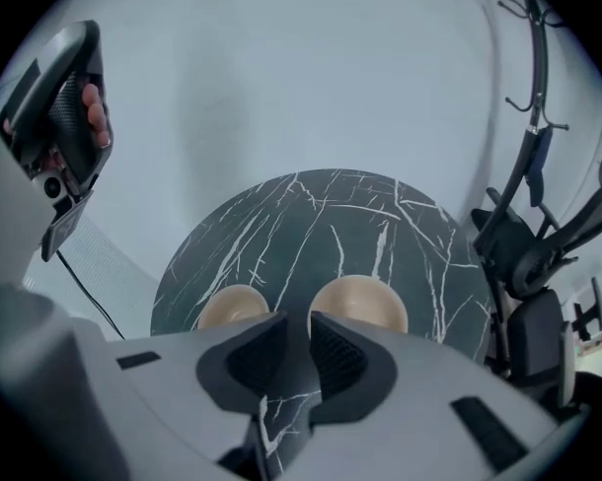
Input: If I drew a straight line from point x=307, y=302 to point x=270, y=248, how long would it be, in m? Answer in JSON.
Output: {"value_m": 0.148}
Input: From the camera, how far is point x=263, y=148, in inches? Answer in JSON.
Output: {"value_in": 20.0}
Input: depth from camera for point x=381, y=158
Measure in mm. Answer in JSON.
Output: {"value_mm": 507}
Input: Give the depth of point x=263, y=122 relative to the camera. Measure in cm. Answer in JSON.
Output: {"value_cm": 44.3}
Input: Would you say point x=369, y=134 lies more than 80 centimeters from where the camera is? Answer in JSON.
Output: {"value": false}
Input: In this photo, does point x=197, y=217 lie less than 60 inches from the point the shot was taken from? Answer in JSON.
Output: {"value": true}
